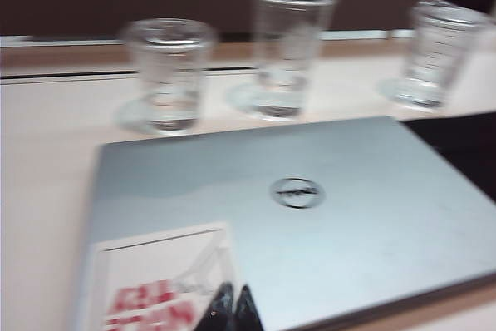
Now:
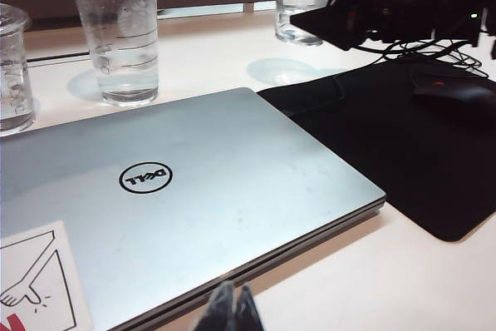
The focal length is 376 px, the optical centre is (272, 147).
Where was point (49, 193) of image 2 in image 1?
[215, 193]
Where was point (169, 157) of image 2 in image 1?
[319, 176]
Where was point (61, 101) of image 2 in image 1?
[219, 109]
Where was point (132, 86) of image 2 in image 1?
[280, 103]
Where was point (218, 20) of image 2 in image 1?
[357, 45]
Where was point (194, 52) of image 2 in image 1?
[335, 75]
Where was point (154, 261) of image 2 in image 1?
[308, 278]
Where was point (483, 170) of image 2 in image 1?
out of view
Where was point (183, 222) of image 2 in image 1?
[333, 245]
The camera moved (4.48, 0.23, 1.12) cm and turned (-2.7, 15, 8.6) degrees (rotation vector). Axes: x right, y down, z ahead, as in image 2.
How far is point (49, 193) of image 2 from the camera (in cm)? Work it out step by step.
Match in image 1: (215, 193)
Lens distortion: small
Corrected for the turn = (215, 193) rotated by (2.7, -15, -8.6) degrees = (116, 194)
Parallax in x = 116 - 49 = 67 px
Pixels from centre = 116 - 272 = -156 px
Depth = (focal length * move right - pixels from centre * move ahead) / parallax = (376 * 4.48 - (-156) * 1.12) / 67 = (1684.48 - (-174.72)) / 67 = 1859.2 / 67 = 27.7 cm
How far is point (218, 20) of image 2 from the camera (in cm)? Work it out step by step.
Match in image 1: (357, 45)
Lens distortion: small
Corrected for the turn = (357, 45) rotated by (2.7, -15, -8.6) degrees = (241, 24)
Parallax in x = 241 - 218 = 23 px
Pixels from centre = 241 - 272 = -31 px
Depth = (focal length * move right - pixels from centre * move ahead) / parallax = (376 * 4.48 - (-31) * 1.12) / 23 = (1684.48 - (-34.72)) / 23 = 1719.2 / 23 = 74.7 cm
